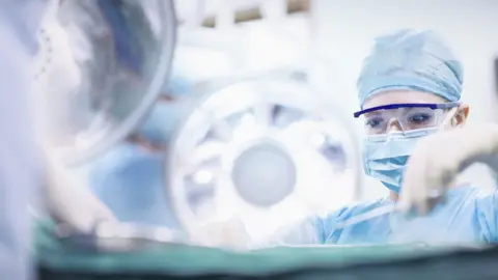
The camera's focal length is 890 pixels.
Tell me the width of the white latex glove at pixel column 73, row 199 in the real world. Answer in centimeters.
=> 8.3 cm.
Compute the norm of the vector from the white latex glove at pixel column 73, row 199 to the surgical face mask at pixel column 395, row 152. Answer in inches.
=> 24.0 in.
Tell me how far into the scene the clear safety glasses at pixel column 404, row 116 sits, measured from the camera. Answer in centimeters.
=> 166.9 cm.
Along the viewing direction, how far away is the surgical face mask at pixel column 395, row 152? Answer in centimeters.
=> 166.8 cm.
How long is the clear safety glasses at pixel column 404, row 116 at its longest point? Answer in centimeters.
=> 19.7 cm.
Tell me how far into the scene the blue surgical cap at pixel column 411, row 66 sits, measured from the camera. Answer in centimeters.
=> 166.8 cm.
